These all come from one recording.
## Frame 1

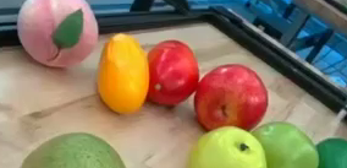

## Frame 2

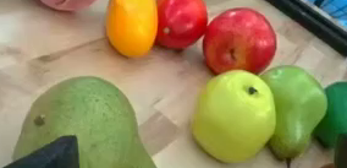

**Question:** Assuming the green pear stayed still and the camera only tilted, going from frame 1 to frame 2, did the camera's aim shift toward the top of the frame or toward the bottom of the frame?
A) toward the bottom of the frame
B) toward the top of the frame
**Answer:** A

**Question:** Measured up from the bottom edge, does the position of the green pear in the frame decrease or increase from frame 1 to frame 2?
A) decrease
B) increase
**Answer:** B

